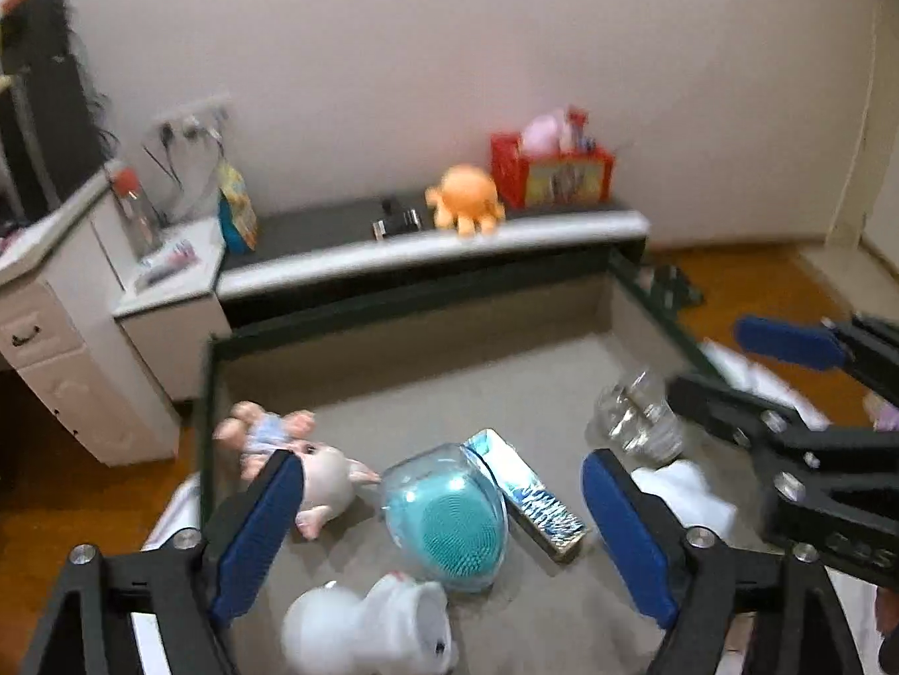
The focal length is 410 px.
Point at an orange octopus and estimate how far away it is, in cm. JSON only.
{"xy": [466, 209], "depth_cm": 96.6}
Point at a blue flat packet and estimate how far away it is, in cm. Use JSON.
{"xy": [532, 498], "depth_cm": 18.9}
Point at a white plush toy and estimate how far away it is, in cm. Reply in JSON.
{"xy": [376, 630], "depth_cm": 11.7}
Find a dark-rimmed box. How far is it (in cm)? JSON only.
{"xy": [382, 311], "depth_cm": 24.4}
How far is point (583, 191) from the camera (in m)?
1.092
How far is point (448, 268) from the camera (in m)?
0.981
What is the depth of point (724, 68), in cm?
104.6
